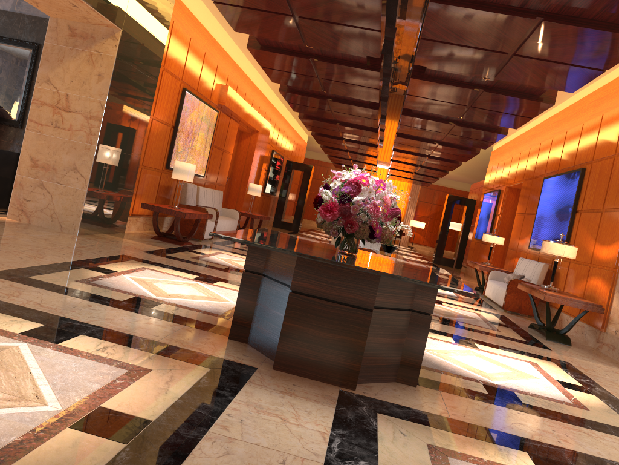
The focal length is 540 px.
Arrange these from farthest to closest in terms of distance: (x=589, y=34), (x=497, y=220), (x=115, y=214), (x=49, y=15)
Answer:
1. (x=497, y=220)
2. (x=115, y=214)
3. (x=49, y=15)
4. (x=589, y=34)

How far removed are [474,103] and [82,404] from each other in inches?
316

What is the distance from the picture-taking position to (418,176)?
2305 cm

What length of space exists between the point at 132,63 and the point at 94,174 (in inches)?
64.1

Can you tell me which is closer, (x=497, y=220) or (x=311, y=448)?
(x=311, y=448)

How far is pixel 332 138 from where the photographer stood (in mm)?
17096

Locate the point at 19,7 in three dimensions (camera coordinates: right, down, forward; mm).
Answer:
(-4519, -3160, 8333)

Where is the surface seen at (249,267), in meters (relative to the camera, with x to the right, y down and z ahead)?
(-0.42, 0.39, 3.71)

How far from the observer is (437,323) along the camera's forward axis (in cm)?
630

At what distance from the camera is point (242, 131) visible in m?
14.8

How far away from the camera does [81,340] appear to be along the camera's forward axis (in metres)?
3.04

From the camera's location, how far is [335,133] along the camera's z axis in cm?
1579

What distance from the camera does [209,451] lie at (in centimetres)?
209

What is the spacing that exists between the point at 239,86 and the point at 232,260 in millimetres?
5943

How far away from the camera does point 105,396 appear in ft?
7.83

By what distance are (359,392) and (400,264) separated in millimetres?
1065

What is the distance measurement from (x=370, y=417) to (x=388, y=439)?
0.25m

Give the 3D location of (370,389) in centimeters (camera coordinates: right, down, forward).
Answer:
(38, 110, 332)

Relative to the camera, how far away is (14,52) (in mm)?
8273

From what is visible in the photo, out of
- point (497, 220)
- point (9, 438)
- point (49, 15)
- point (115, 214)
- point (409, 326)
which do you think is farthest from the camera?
point (497, 220)

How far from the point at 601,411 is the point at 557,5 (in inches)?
142

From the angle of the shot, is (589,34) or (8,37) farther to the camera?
(8,37)

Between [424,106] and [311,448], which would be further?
[424,106]
